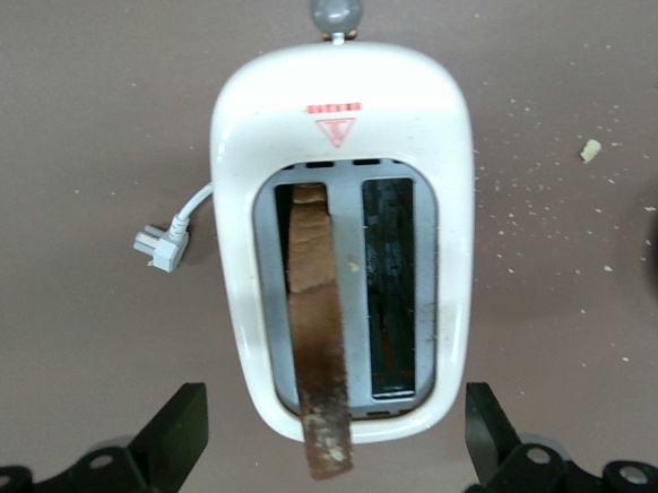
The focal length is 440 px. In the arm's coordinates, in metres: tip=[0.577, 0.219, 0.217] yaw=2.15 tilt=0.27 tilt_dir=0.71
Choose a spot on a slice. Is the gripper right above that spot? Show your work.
Slice: pixel (317, 313)
Spot straight below the gripper: (338, 392)
Offset right in the picture ~ -0.006 m
Offset up in the picture ~ 0.030 m
Picture right, in the arm's axes = (cos(yaw), sin(yaw)) = (cos(2.15), sin(2.15)) = (-0.547, 0.837)
Picture up, in the arm's axes = (-sin(yaw), cos(yaw)) = (-0.837, -0.547)
Move = offset right * picture right + offset up * picture up = -0.006 * (-0.547, 0.837) + 0.030 * (-0.837, -0.547) = (-0.022, -0.021) m
New position = tip + move = (0.577, 0.219) + (-0.022, -0.021) = (0.555, 0.198) m
Length of the move = sqrt((-0.022)**2 + (-0.021)**2) = 0.030 m
Lined up (within 0.02 m)? 0.030 >= 0.02, so no
